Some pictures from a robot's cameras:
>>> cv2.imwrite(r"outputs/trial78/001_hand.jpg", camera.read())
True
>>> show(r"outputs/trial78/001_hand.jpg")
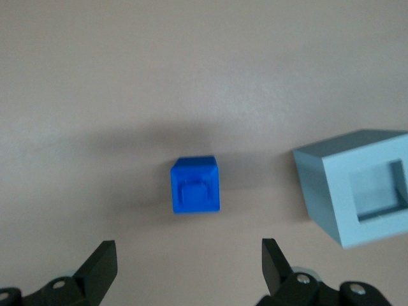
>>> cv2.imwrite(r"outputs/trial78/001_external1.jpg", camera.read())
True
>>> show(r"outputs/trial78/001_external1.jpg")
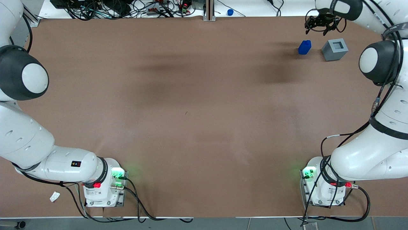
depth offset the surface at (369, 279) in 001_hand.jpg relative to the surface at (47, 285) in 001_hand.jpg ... 20.8 centimeters
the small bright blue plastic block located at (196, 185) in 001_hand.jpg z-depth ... 21.2 centimeters
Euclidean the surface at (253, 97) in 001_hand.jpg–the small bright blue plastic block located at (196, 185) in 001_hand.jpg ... 13.5 centimeters
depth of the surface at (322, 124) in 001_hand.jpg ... 28.9 centimeters
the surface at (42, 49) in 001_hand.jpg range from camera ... 28.3 centimeters
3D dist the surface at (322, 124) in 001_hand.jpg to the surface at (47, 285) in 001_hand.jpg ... 29.0 centimeters
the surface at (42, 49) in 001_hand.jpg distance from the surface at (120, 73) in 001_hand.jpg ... 9.4 centimeters
